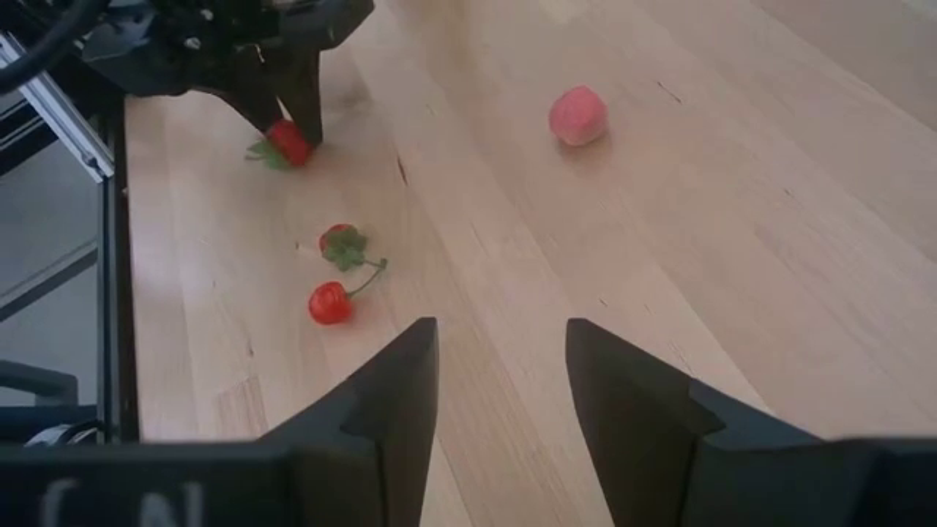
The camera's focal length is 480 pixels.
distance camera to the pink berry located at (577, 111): 27 cm.
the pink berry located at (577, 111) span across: 3 cm.
